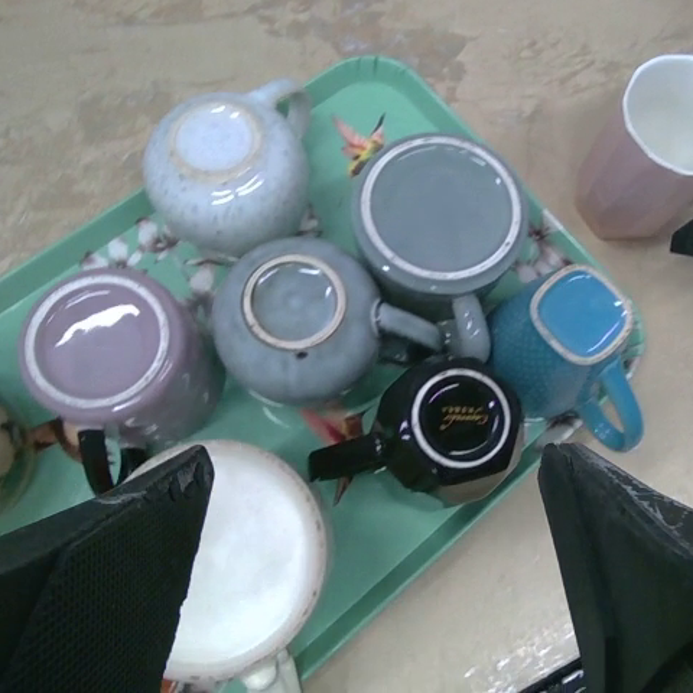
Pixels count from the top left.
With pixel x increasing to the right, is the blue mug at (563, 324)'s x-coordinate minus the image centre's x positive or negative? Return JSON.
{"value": "positive"}
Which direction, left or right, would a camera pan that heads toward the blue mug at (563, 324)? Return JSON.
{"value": "right"}
